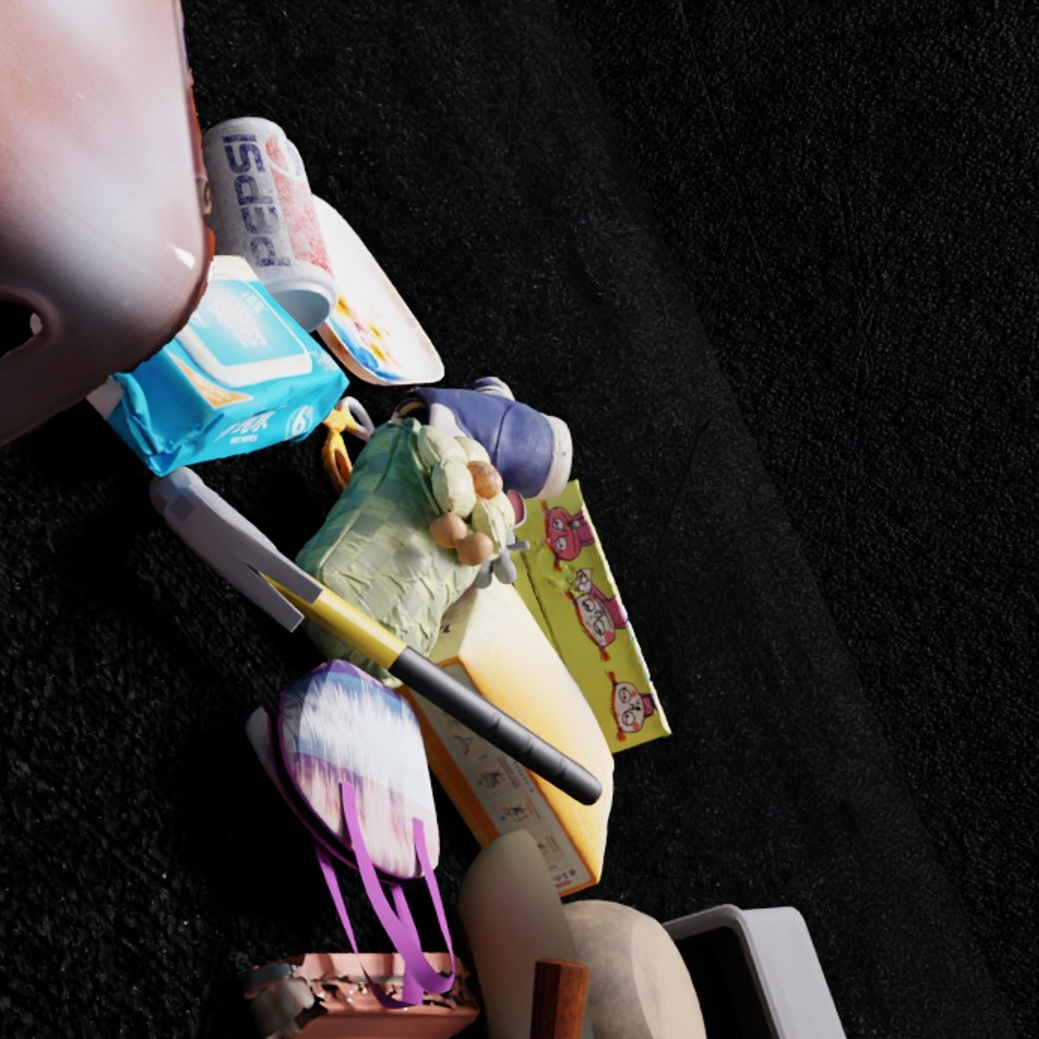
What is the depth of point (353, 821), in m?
0.669
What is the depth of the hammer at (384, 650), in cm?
76.7
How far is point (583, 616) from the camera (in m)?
1.093
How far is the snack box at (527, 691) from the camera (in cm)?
96.3
